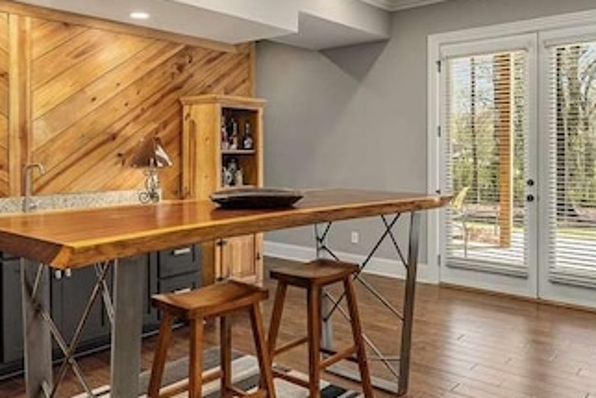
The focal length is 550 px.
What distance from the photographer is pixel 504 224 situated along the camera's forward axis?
17.7 feet

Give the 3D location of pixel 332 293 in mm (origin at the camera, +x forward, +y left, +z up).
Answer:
(5175, -286, -839)

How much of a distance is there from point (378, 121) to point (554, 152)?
1713 millimetres

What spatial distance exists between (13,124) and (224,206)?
92.2 inches

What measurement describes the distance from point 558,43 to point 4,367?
16.3 feet

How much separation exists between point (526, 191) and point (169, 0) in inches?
141

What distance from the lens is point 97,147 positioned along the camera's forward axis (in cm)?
430

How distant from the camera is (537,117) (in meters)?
5.13

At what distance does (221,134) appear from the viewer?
4.97m

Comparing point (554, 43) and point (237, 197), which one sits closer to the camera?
point (237, 197)

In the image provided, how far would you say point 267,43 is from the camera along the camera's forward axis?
6.84 meters

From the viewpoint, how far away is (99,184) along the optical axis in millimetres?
4351

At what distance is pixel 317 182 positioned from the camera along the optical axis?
259 inches

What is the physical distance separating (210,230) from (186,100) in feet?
11.4

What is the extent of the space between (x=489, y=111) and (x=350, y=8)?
1.63 m

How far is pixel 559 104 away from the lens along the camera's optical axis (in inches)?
198

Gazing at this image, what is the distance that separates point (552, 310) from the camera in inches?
199

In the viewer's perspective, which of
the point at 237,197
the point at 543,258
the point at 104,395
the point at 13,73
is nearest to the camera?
the point at 237,197

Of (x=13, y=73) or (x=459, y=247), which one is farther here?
(x=459, y=247)

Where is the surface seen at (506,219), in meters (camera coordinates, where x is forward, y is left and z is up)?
(5.37, -1.88, -0.16)

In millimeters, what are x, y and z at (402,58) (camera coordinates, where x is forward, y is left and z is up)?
(5785, -1067, 1478)

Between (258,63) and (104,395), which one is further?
(258,63)

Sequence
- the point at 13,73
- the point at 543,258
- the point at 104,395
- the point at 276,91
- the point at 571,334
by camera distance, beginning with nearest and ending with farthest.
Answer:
the point at 104,395, the point at 13,73, the point at 571,334, the point at 543,258, the point at 276,91
